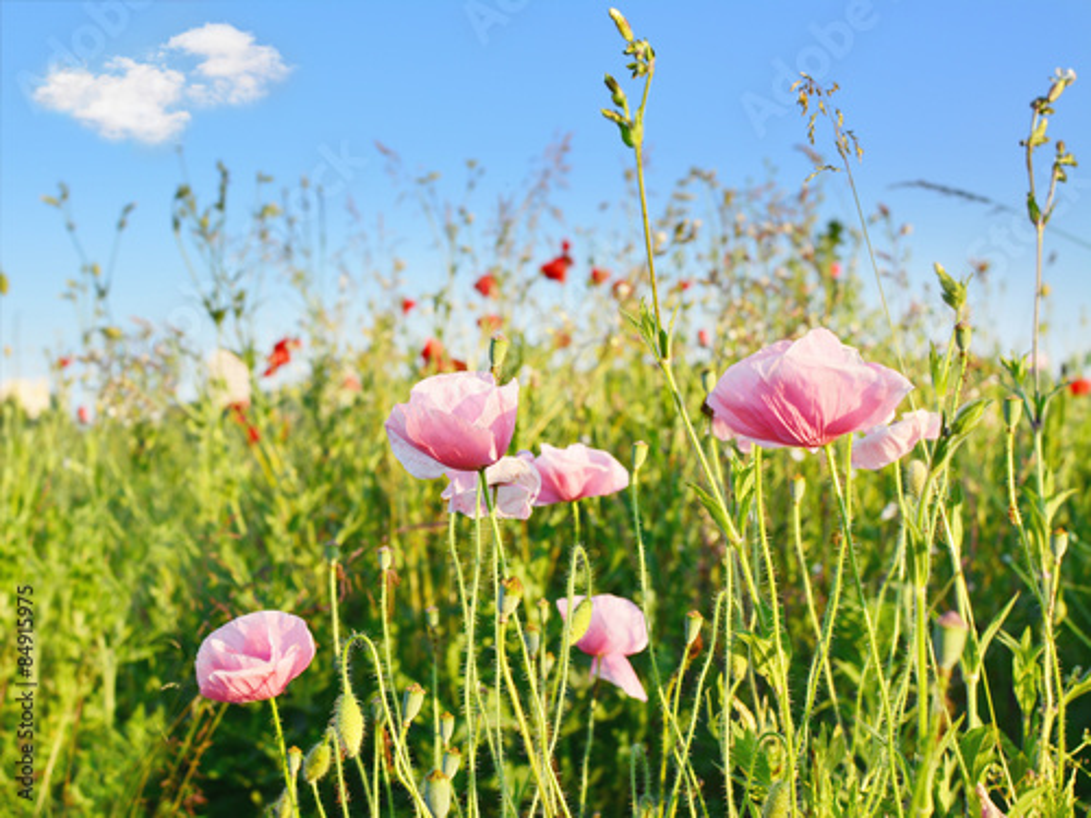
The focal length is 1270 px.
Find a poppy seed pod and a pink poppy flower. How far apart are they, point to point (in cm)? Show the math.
Poppy seed pod: pixel (350, 725), depth ~ 42.7 cm
Pink poppy flower: pixel (804, 393), depth ~ 40.6 cm
Gap across the image ~ 18.6 cm
Depth gap = 42.7 - 40.6 = 2.1 cm
Distance = sqrt(gap across the image**2 + depth gap**2) = sqrt(18.6**2 + 2.1**2) = 18.7 cm
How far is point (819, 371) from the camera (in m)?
0.404
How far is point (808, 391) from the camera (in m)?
0.405
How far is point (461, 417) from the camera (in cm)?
44.0
